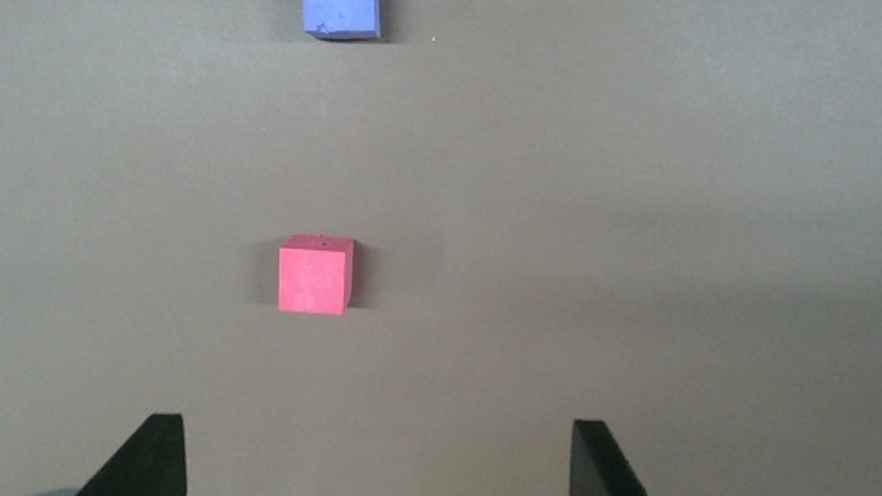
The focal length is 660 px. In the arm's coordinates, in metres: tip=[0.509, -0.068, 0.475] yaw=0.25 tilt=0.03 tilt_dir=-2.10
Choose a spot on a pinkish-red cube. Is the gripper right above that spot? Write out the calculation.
Pinkish-red cube: pixel (317, 273)
Where the gripper would land: (418, 220)
Gap right in the image ~ -0.091 m
Gap up in the image ~ -0.041 m
Image right, in the arm's axes = (cos(yaw), sin(yaw)) = (cos(0.25), sin(0.25)) = (0.969, 0.247)
Image up, in the arm's axes = (-sin(yaw), cos(yaw)) = (-0.247, 0.969)
Move = gap right * image right + gap up * image up = -0.091 * (0.969, 0.247) + (-0.041) * (-0.247, 0.969) = (-0.078, -0.062) m
Goal = tip + move = (0.509, -0.068) + (-0.078, -0.062) = (0.431, -0.130) m
Length of the move = sqrt((-0.078)**2 + (-0.062)**2) = 0.100 m
Lined up (within 0.02 m)? 0.100 >= 0.02, so no
